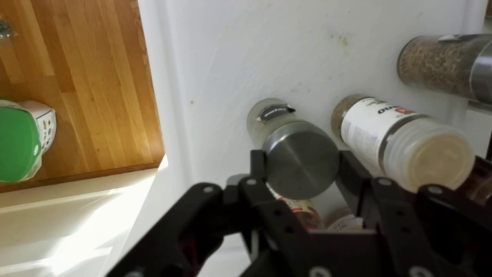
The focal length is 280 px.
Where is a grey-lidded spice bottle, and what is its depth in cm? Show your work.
Position in the image: (444, 62)
Edge pixels: (444, 35), (444, 92)
Size in the image = 92 - 35 = 57 px
Real size: about 4.1 cm
Depth = focal length * real size / size in the image = 280 * 4.1 / 57 = 20.1 cm
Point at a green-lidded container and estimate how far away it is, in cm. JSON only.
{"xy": [19, 135], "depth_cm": 96.0}
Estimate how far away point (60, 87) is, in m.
1.124
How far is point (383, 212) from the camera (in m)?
0.096
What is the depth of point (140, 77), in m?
1.135
